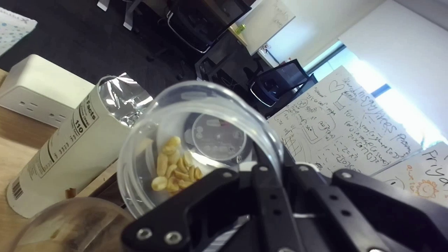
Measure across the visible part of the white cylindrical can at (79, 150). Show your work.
Physical size: about 5.9 cm
Edges: (57, 130), (102, 171)
Size in pixels = sqrt((102 - 57)^2 + (171 - 130)^2) = 61 px
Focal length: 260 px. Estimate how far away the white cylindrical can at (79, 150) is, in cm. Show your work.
Depth = focal length * physical size / size in pixels = 260 * 5.9 / 61 = 25.1 cm
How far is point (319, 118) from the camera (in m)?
1.72
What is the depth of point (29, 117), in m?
0.38
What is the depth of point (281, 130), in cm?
189.7
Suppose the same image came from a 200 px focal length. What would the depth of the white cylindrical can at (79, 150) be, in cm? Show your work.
Depth = focal length * physical size / size in pixels = 200 * 5.9 / 61 = 19.3 cm
